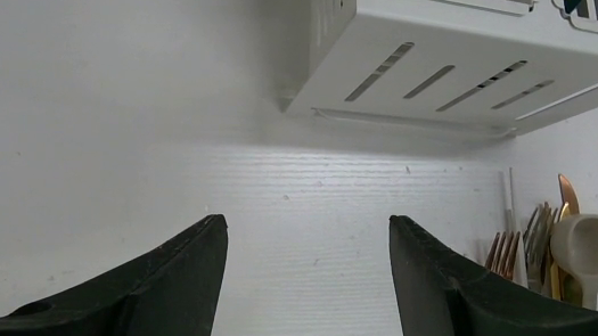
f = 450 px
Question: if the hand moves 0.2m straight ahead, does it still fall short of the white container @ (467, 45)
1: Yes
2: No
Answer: 2: No

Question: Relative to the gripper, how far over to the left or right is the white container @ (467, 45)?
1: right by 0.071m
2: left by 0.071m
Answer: 1: right by 0.071m

